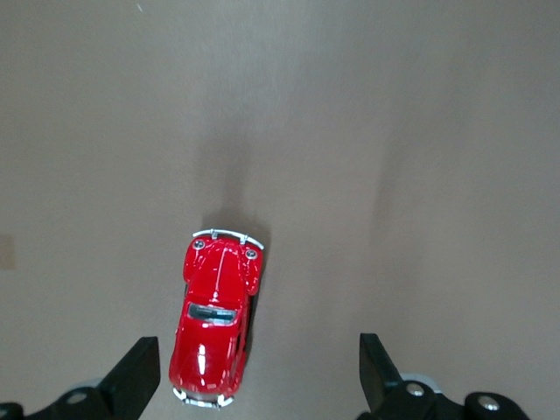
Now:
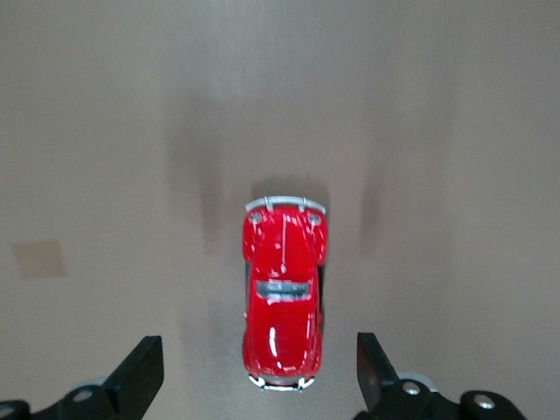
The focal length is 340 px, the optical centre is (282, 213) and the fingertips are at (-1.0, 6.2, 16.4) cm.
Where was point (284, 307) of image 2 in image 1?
[210, 329]
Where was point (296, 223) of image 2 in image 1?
[234, 254]
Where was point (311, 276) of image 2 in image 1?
[239, 303]
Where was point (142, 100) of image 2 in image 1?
[115, 122]
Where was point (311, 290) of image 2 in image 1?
[237, 317]
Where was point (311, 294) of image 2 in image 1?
[237, 320]
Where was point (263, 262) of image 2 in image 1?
[199, 286]
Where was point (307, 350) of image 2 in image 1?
[226, 370]
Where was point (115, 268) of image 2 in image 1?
[64, 268]
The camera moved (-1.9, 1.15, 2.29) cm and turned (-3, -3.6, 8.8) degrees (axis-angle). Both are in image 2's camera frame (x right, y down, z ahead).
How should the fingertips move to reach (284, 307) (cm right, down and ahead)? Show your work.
In image 1: (210, 329)
Lens distortion: small
Corrected for the turn = (210, 329) rotated by (3, 3.6, -8.8) degrees = (250, 316)
Parallax in x = 250 - 284 = -34 px
Pixels from centre = 250 - 282 = -32 px
Depth = (focal length * move right - pixels from centre * move ahead) / parallax = (340 * (-1.9) - (-32) * 2.29) / (-34) = (-646 - (-73.28)) / (-34) = -572.72 / (-34) = 16.8 cm
Right of the camera = (x - centre x) * depth / focal length = (284 - 282) * 16.8 / 340 = 0.1 cm
Down from the camera = (y - centre y) * depth / focal length = (307 - 213) * 16.8 / 340 = 4.6 cm
Offset = (right, down, depth) - fingertips = (0.1, 4.6, 16.8) - (-1.0, 6.2, 16.4) = (1.1, -1.6, 0.4) cm
Would the fingertips close on that exact spot? maybe
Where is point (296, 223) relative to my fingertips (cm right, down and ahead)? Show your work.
In image 1: (234, 254)
Lens distortion: small
Corrected for the turn = (234, 254) rotated by (3, 3.6, -8.8) degrees = (261, 241)
Parallax in x = 261 - 296 = -35 px
Pixels from centre = 261 - 282 = -21 px
Depth = (focal length * move right - pixels from centre * move ahead) / parallax = (340 * (-1.9) - (-21) * 2.29) / (-35) = (-646 - (-48.09)) / (-35) = -597.91 / (-35) = 17.1 cm
Right of the camera = (x - centre x) * depth / focal length = (296 - 282) * 17.1 / 340 = 0.7 cm
Down from the camera = (y - centre y) * depth / focal length = (223 - 213) * 17.1 / 340 = 0.5 cm
Offset = (right, down, depth) - fingertips = (0.7, 0.5, 17.1) - (-1.0, 6.2, 16.4) = (1.7, -5.7, 0.7) cm
Would the fingertips close on that exact spot? no
